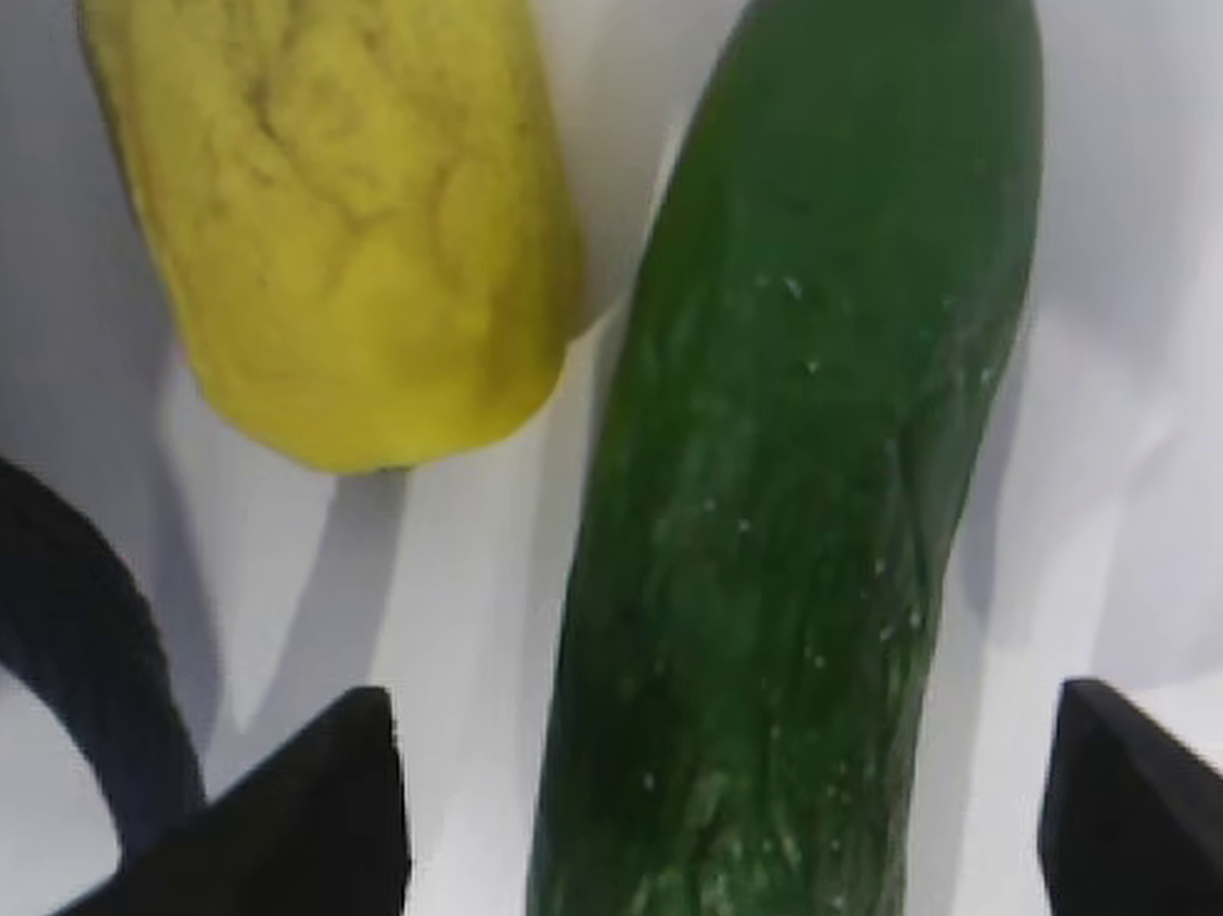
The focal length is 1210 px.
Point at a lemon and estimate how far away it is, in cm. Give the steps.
Location: (336, 199)
Edges: (145, 235), (560, 144)
Span in the image = sqrt((560 - 145)^2 + (235 - 144)^2) = 425 px
Physical span: about 4.2 cm
Depth = focal length * physical span / span in the image = 1210 * 4.2 / 425 = 12.0 cm
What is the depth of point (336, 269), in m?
0.113
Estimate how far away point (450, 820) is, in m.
0.174
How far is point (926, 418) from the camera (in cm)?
10.6
